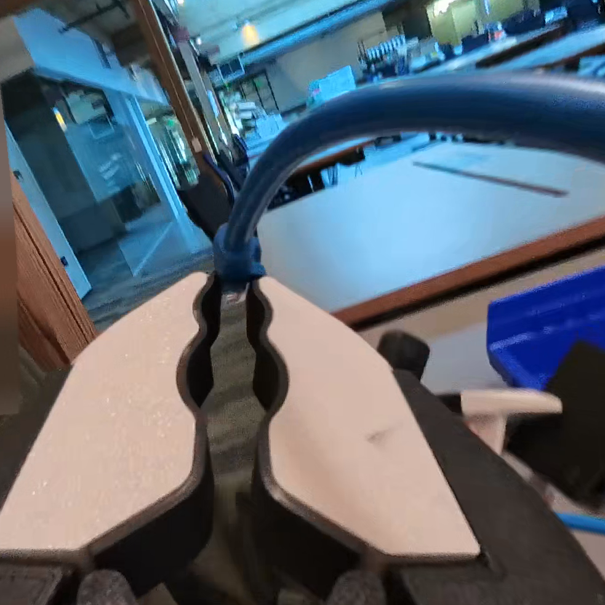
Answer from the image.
### Point (591, 281) — depth? Give it in inches. Leave out the unit.
23.1

### The switch seen at (600, 420) is how far from the camera? Give it in inches. Leave out the unit.
12.1

### Which has the lower depth value, point (216, 485) or point (513, 152)?
point (216, 485)

### Is point (578, 600) further back in the scene than point (549, 458)? Write 1 for yes and 0 for no.
0

